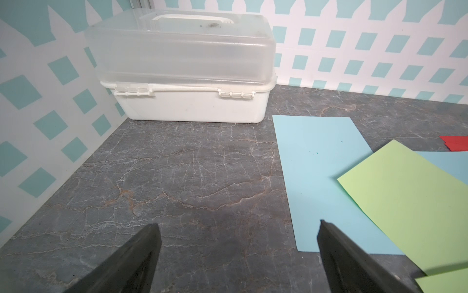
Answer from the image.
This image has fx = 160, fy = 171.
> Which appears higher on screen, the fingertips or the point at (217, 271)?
The fingertips are higher in the camera image.
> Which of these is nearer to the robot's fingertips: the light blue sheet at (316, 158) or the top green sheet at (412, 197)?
The light blue sheet — that one's closer.
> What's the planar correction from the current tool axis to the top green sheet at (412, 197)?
In gripper coordinates, pointing the fingers straight at the top green sheet at (412, 197) calls for a shift of 21.7 cm to the right and 6.1 cm down.
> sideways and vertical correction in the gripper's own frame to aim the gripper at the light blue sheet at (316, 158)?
It's 11.8 cm to the right and 4.1 cm down in the gripper's frame.
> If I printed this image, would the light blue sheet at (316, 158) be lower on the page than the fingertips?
No.
